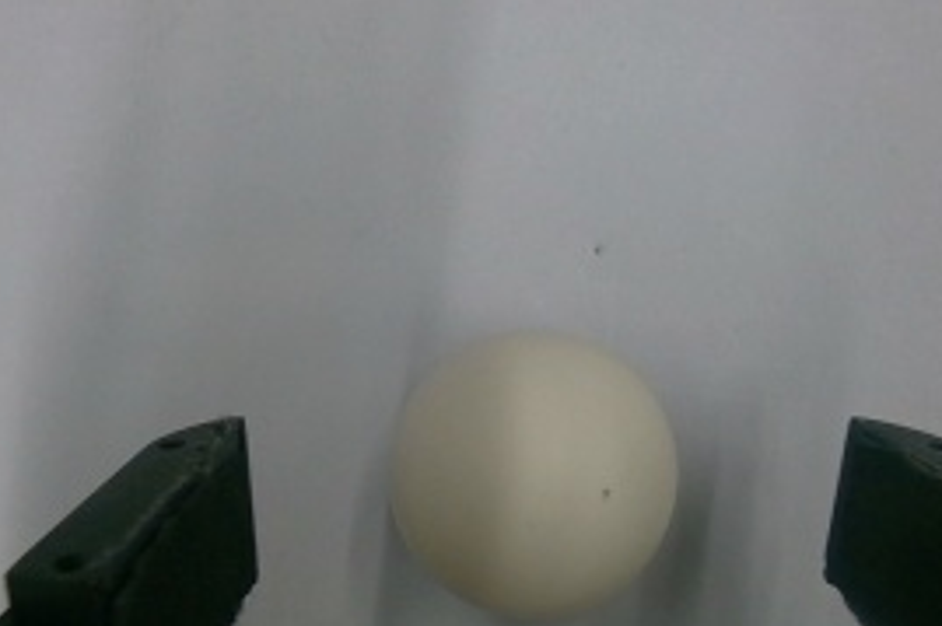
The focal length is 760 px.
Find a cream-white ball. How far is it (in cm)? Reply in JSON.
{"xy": [534, 473], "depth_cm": 9.3}
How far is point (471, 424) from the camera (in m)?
0.10
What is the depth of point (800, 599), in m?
0.12
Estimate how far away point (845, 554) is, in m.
0.09
